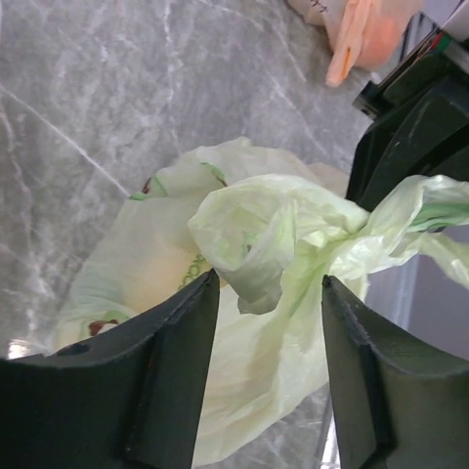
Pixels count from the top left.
<question>Distance the end effector must still advance to come level with the spot near (350, 240), in cm? Leave out the unit.</question>
<answer>4.2</answer>
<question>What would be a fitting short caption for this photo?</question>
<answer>Robot gripper at a pale plastic bag</answer>
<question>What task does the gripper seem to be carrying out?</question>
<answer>Handling a plastic bag</answer>
<question>For the spot near (350, 240), what's the left/right correction for the gripper, in cm? Leave out the unit. Positive means right.</question>
<answer>3.9</answer>
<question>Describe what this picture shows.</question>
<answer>Black gripper fingers reach around the gathered top of a pale green, translucent plastic bag on a grey marbled surface, with another bag partly visible at the top.</answer>
